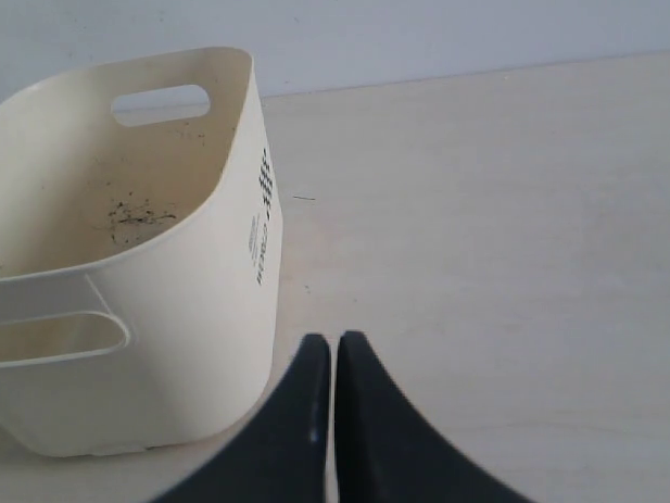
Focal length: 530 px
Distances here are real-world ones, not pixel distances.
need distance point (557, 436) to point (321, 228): Around 23.3 centimeters
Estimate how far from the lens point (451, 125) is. Around 54.5 centimeters
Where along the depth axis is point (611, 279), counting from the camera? Around 34.8 centimeters
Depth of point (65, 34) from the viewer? Around 66.0 centimeters
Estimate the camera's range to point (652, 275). Around 34.6 centimeters
